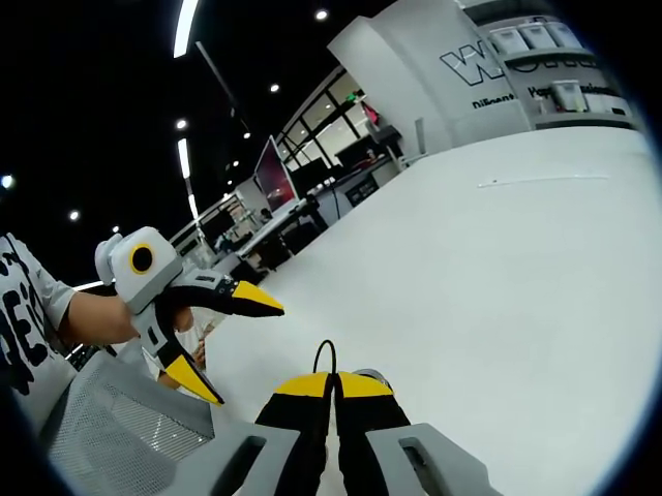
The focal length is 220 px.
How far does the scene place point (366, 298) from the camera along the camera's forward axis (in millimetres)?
264

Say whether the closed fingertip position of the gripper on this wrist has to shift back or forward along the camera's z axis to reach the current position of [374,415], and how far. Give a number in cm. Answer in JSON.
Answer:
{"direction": "back", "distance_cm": 6.4}

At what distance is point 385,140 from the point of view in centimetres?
204.1

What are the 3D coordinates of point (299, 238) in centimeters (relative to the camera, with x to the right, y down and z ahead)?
(-39.1, -29.1, 249.8)

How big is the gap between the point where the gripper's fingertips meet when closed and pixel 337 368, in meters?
0.07

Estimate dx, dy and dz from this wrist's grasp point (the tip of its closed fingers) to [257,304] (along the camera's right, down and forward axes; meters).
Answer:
(-0.067, -0.028, 0.045)

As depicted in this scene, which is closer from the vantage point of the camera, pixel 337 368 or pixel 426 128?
pixel 337 368

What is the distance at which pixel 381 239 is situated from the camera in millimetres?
394

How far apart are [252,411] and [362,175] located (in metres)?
2.14

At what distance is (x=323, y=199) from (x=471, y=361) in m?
1.88

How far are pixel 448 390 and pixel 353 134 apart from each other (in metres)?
3.69

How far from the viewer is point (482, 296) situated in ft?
0.53

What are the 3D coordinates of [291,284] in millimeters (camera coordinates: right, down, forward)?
(-87, 44, 445)

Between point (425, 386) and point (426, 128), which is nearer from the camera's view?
point (425, 386)

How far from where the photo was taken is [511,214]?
222 millimetres

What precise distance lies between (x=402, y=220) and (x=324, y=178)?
2251 millimetres

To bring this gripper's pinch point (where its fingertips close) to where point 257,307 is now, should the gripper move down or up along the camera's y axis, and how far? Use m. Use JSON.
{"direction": "up", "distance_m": 0.025}

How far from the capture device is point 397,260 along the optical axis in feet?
0.98

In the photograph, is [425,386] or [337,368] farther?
[337,368]

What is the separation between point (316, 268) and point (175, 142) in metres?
3.07

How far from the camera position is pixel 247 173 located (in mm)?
4488

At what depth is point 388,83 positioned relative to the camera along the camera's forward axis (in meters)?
1.63

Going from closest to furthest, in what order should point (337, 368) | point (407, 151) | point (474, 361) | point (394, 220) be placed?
point (474, 361) → point (337, 368) → point (394, 220) → point (407, 151)

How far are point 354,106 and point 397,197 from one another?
3101mm

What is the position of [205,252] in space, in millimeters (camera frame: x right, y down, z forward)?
(-2777, -234, 4182)

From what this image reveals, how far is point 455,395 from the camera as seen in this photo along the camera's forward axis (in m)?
0.11

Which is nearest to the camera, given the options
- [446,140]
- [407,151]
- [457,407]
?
[457,407]
